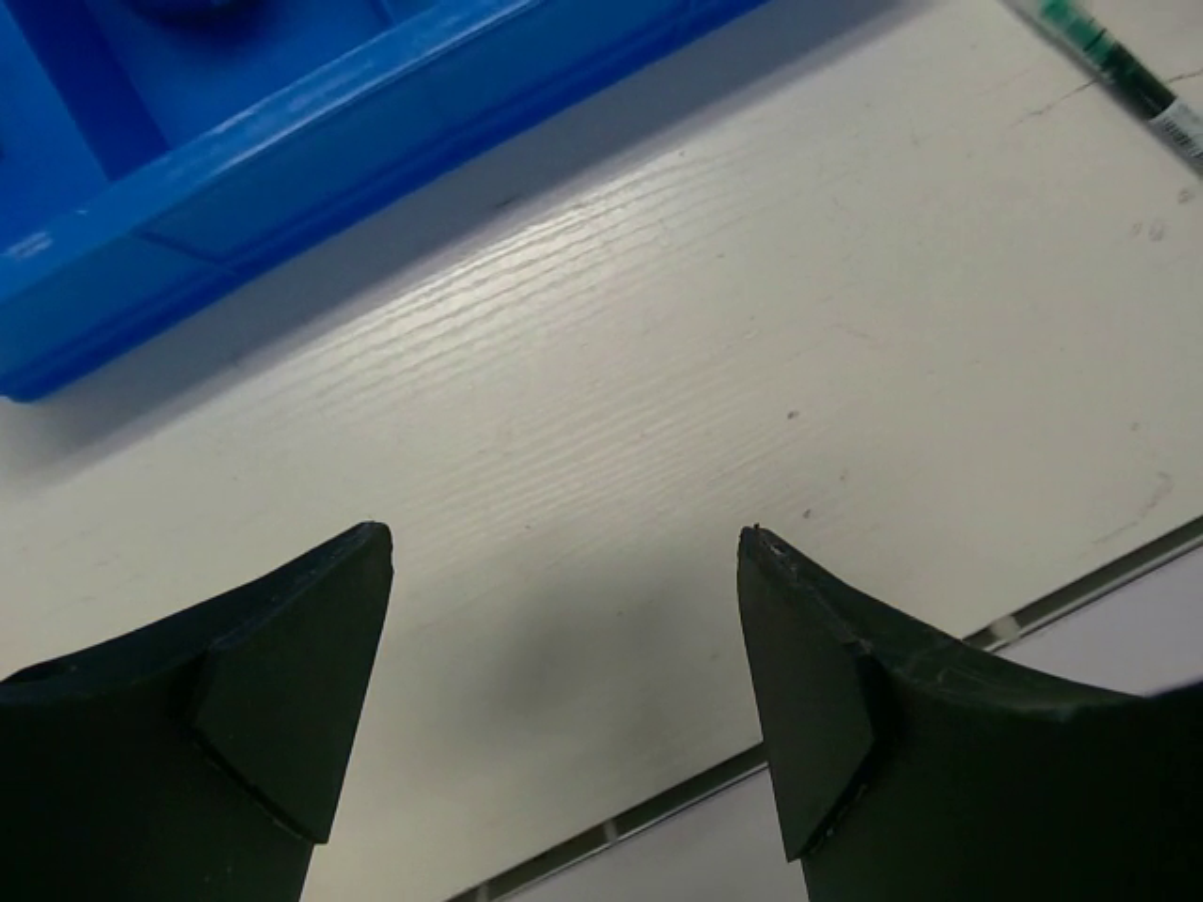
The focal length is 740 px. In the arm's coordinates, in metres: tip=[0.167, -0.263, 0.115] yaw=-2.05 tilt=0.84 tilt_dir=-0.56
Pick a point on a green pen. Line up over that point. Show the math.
Green pen: at (1093, 38)
Spot straight below the gripper: (549, 492)
Offset right in the image ≈ 0.181 m
Offset up in the image ≈ 0.150 m
Image right, in the arm's axes = (cos(yaw), sin(yaw)) = (cos(-2.05), sin(-2.05)) = (-0.461, -0.887)
Image up, in the arm's axes = (-sin(yaw), cos(yaw)) = (0.887, -0.461)
Move = offset right * image right + offset up * image up = 0.181 * (-0.461, -0.887) + 0.150 * (0.887, -0.461) = (0.050, -0.230) m
New position = tip + move = (0.167, -0.263) + (0.050, -0.230) = (0.217, -0.493) m
Length of the move = sqrt(0.050^2 + (-0.230)^2) = 0.235 m
Already lined up (within 0.02 m)? 0.235 >= 0.02, so no
